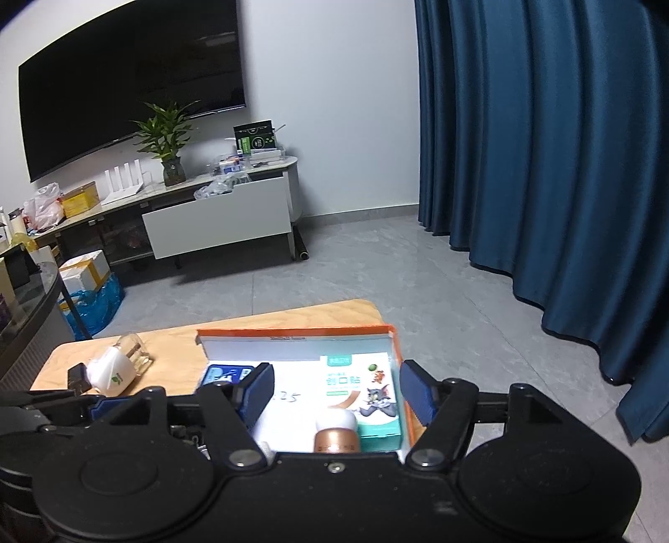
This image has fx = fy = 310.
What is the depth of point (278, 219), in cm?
123.3
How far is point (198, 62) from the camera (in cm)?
110.0
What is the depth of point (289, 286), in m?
1.275
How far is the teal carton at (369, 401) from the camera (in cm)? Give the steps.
Physical size ≈ 6.2 cm
Opposite edges: (328, 406), (397, 399)
Size in the image = sqrt((397 - 328)^2 + (406 - 399)^2) = 69 px
Depth = focal length * physical size / size in the image = 310 * 6.2 / 69 = 27.9 cm
